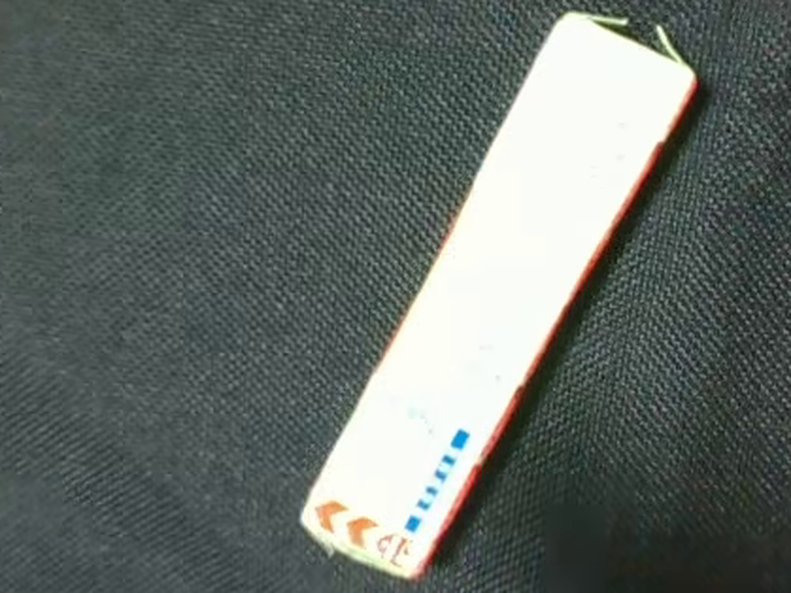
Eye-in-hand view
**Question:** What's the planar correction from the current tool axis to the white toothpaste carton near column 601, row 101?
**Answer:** 48 mm right, 15 mm up

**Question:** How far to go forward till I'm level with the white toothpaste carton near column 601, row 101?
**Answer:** About 123 mm

